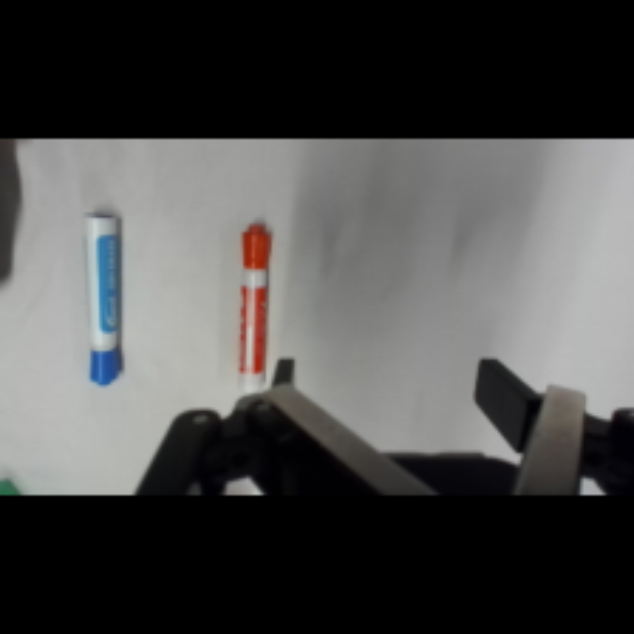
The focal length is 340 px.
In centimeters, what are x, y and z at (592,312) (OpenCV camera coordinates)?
(20.5, -0.6, 25.6)

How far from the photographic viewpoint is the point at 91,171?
0.716 ft

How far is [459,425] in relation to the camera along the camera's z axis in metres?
0.278

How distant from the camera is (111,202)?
0.737ft

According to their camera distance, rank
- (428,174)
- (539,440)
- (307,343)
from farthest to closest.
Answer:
(307,343), (428,174), (539,440)

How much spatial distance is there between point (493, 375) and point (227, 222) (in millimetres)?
184

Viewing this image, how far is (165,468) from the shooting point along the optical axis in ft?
0.264

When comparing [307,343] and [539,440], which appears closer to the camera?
[539,440]

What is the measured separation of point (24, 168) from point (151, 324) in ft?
0.402

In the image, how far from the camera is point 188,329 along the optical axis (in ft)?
0.820

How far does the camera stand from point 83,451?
10.76 inches

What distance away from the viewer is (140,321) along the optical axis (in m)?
0.247

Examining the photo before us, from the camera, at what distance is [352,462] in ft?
0.250

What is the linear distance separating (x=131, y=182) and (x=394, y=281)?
0.616 ft

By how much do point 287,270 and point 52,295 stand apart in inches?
6.52

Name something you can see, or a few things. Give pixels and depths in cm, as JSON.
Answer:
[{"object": "table", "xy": [425, 241], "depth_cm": 23.9}, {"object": "blue pen", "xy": [103, 298], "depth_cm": 22.9}, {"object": "red pen", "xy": [253, 307], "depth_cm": 22.8}]

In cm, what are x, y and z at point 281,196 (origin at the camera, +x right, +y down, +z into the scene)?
(-2.4, -8.3, 22.8)

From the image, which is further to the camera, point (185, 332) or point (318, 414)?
point (185, 332)
